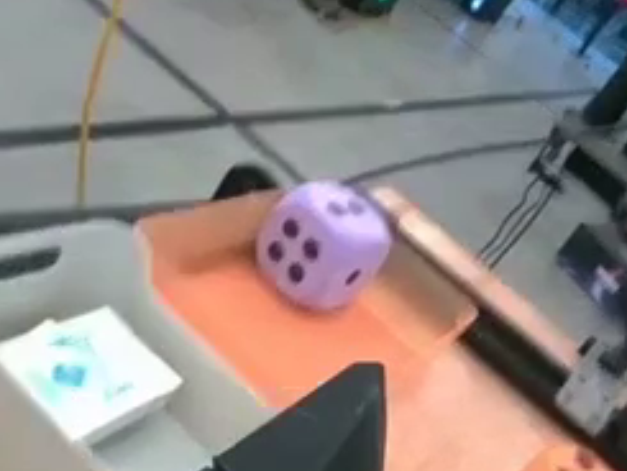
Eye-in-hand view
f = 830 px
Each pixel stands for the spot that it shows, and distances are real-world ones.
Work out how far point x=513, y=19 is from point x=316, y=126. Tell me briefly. About 2.33 meters, straight-line.
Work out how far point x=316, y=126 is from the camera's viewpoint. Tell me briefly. Somewhere near 3.33 meters.
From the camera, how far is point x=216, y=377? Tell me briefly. About 0.50 meters.
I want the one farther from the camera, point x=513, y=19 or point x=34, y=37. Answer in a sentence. Point x=513, y=19 is further away.
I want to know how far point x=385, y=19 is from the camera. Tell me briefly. Looks like 5.11 meters.
